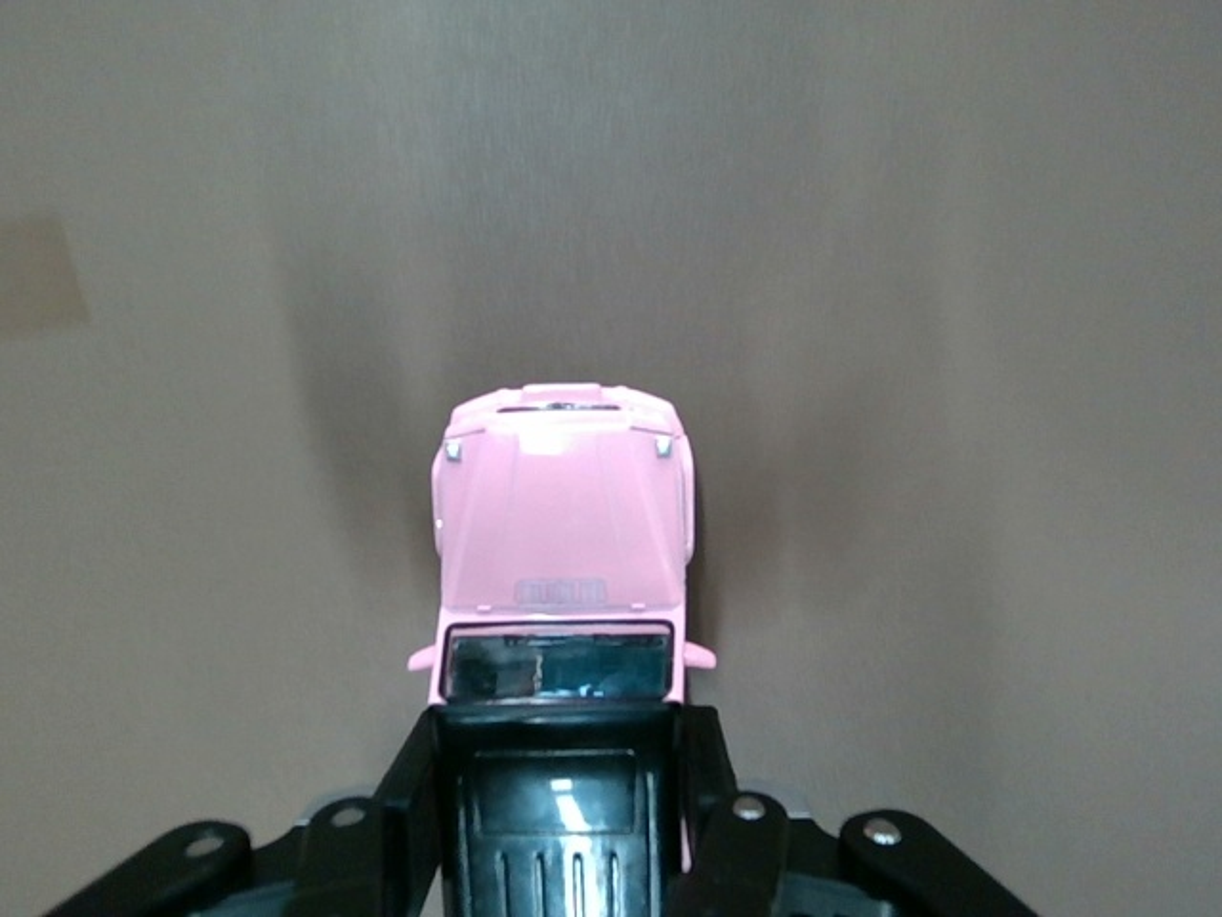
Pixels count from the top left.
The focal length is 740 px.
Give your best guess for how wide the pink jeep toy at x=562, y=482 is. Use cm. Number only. 4.6
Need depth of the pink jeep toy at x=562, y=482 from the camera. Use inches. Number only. 5.1
